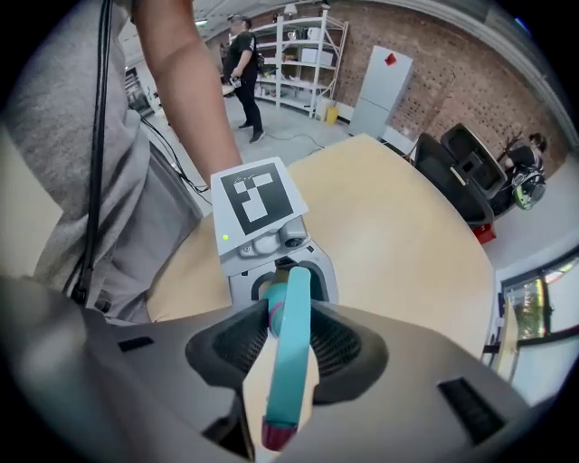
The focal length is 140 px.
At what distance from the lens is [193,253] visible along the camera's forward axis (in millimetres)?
250

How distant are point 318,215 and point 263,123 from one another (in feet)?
8.709

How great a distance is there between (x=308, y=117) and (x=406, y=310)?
10.376 ft

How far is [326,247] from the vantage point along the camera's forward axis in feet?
0.901

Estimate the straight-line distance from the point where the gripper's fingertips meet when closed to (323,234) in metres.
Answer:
0.205

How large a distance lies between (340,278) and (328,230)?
0.346 feet

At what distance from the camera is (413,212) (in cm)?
33.0

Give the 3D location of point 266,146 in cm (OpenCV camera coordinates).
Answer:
(-31.4, -127.0, 171.2)

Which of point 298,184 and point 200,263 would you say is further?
point 298,184

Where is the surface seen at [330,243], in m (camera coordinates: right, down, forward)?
(0.088, 0.016, 0.279)

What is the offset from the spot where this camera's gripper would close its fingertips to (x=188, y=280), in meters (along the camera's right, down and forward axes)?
(-0.191, 0.036, 0.122)

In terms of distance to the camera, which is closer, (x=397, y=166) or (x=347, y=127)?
(x=397, y=166)

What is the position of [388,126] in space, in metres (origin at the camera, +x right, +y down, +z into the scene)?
(1.770, -1.951, 1.708)

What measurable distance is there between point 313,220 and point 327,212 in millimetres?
42

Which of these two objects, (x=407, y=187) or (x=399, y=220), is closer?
(x=399, y=220)

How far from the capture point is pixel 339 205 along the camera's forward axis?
1.044 feet

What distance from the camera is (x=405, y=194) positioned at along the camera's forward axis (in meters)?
0.357

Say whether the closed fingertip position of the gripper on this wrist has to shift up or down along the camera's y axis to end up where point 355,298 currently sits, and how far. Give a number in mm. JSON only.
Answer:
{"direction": "down", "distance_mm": 69}

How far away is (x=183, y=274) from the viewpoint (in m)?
0.232

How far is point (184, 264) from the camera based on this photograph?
0.788 ft

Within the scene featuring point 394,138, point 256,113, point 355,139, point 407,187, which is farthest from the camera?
point 394,138

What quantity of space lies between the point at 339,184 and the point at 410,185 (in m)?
0.302

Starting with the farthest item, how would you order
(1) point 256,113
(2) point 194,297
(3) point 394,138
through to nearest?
(3) point 394,138 → (1) point 256,113 → (2) point 194,297

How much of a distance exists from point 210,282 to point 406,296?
0.417 m

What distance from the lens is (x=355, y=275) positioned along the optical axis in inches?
10.02

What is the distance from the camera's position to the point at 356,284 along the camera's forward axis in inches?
9.74

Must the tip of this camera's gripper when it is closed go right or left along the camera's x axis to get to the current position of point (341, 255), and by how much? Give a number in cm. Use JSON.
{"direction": "right", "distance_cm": 11.6}
